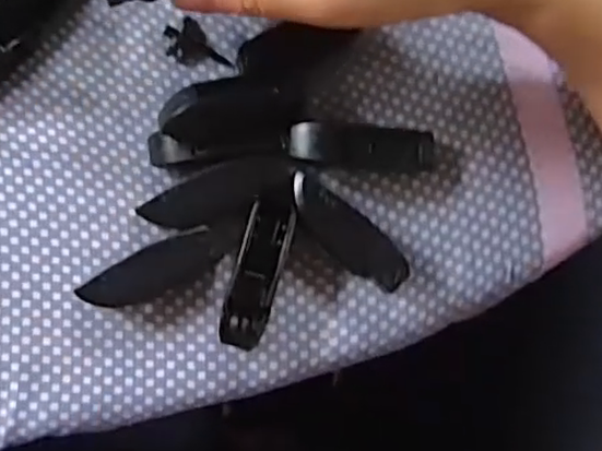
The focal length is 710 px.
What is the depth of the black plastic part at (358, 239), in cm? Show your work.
Endpoints: (294, 181), (408, 277)
Physical size ≈ 5.6 cm
Apparent size = √((408 - 294)² + (277 - 181)²) = 149 px
Distance from the camera = focal length · physical size / apparent size = 710 · 5.6 / 149 = 26.7 cm
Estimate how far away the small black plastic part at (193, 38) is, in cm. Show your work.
Endpoints: (185, 16), (228, 67)
Physical size ≈ 2.7 cm
Apparent size = √((228 - 185)² + (67 - 16)²) = 67 px
Distance from the camera = focal length · physical size / apparent size = 710 · 2.7 / 67 = 28.6 cm
